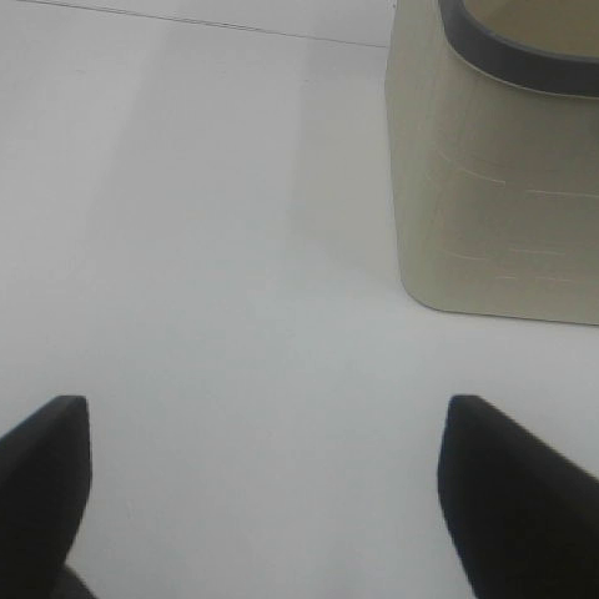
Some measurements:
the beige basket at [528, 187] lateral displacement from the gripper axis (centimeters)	right: 14.6
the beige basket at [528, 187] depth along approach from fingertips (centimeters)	22.9
